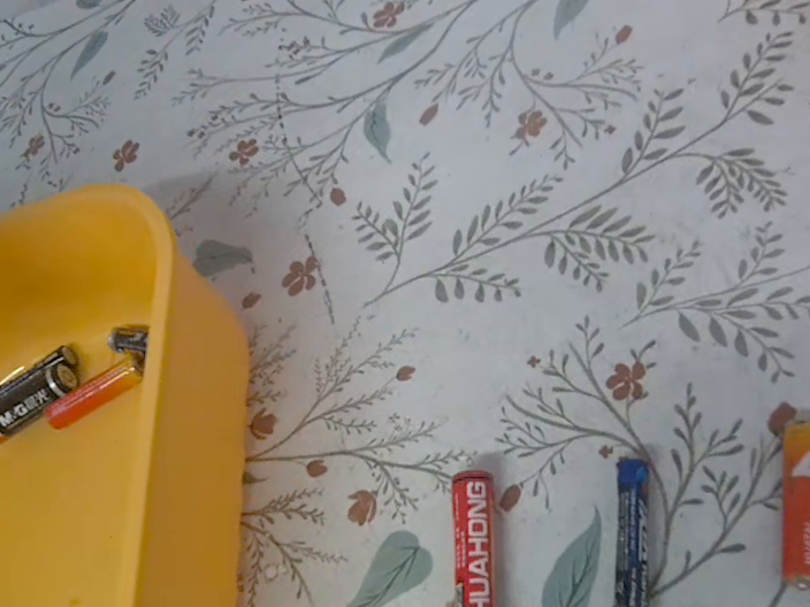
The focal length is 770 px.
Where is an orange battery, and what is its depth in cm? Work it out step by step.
Position in the image: (802, 436)
Opposite edges: (804, 414), (804, 588)
Apparent size = 588 - 414 = 174 px
Physical size: about 4.5 cm
Distance = focal length * physical size / apparent size = 770 * 4.5 / 174 = 19.9 cm
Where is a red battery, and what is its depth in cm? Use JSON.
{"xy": [472, 489], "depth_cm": 23.8}
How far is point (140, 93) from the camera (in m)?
0.41
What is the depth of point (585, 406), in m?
0.25
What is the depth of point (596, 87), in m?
0.30
